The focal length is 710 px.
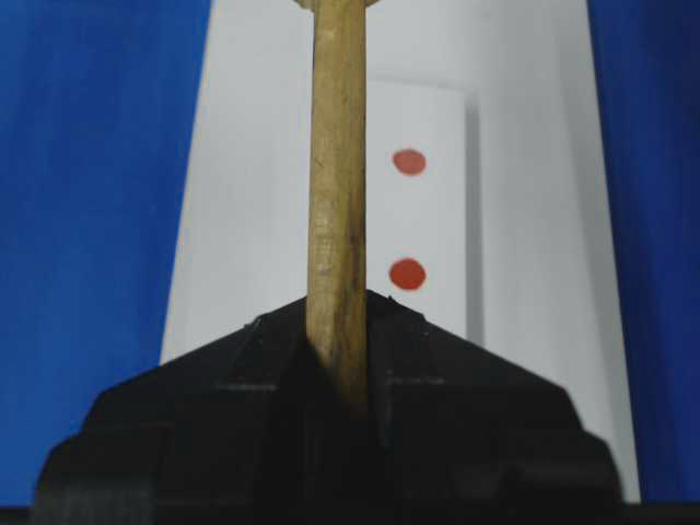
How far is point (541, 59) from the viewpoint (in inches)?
16.85

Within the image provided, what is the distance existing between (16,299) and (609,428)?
293 millimetres

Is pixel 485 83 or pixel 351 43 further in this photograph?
pixel 485 83

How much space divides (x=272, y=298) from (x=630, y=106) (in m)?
0.241

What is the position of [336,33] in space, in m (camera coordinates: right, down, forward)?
(-0.002, -0.046, 0.136)

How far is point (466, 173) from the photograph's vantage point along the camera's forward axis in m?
0.393

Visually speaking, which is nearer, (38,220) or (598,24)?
(38,220)

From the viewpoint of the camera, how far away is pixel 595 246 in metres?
0.382

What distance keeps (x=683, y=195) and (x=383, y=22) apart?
0.657 feet

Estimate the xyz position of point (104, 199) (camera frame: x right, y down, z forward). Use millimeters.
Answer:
(-124, -38, 367)

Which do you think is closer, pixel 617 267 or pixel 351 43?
pixel 351 43

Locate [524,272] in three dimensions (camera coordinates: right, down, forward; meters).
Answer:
(0.094, 0.000, 0.372)

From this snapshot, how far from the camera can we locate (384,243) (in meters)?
0.354

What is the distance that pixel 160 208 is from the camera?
14.50 inches

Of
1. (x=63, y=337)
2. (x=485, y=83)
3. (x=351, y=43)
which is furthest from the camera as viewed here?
(x=485, y=83)

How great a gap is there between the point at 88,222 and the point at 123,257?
27mm

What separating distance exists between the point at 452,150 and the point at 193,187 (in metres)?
0.139

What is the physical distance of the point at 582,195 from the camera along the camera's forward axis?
15.49 inches

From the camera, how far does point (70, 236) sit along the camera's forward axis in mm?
358

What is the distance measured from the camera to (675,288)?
1.231 ft

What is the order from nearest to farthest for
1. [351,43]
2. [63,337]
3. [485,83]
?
1. [351,43]
2. [63,337]
3. [485,83]

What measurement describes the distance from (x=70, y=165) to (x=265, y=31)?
137mm

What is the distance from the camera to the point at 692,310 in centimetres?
37.1
